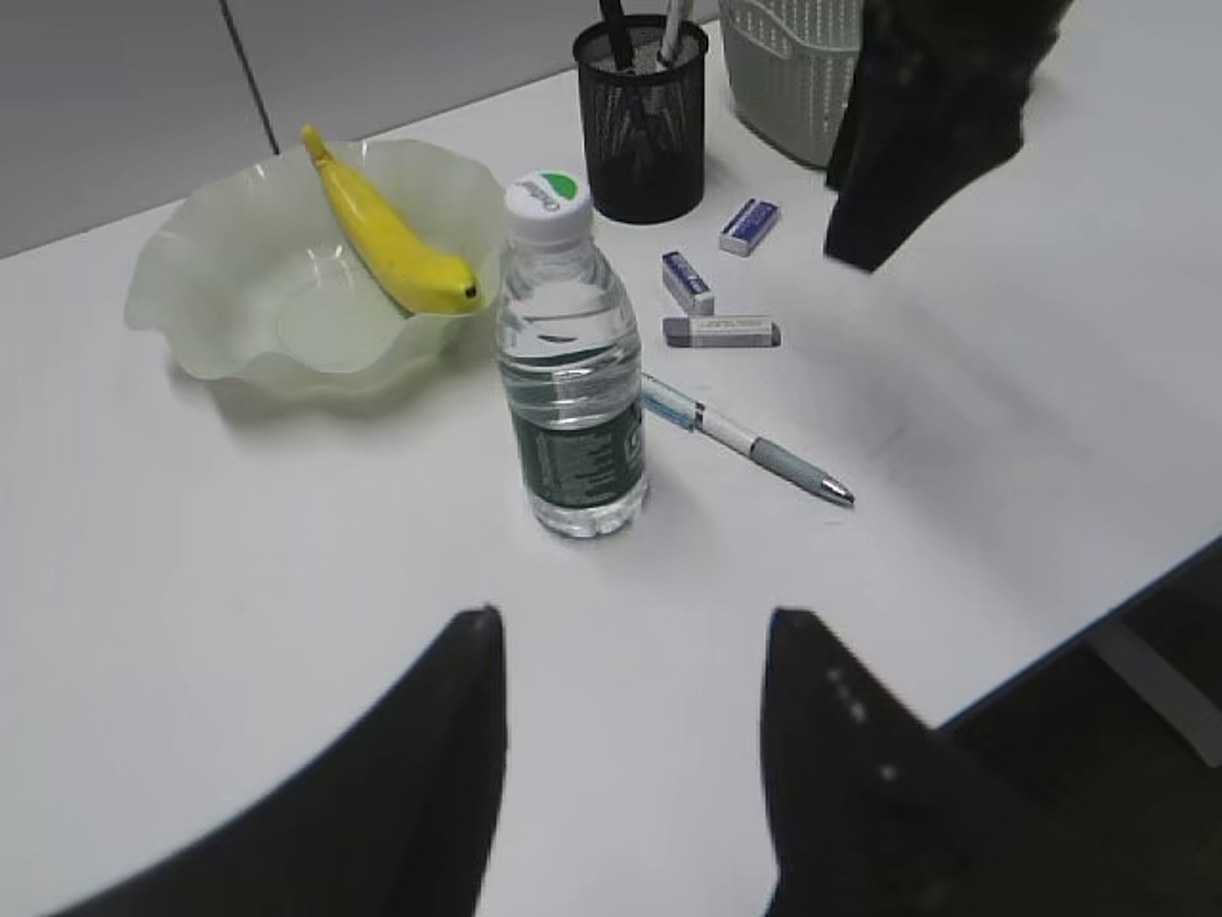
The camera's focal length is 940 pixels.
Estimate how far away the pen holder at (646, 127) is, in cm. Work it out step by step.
Real size ≈ 7.4 cm
Opposite edges: (581, 111), (703, 114)
Size in the image = √((703 - 581)² + (114 - 111)²) = 122 px
Distance = focal length × real size / size in the image = 940 × 7.4 / 122 = 57.0 cm
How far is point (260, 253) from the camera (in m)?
0.580
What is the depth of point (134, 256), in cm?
61.9
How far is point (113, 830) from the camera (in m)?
0.360
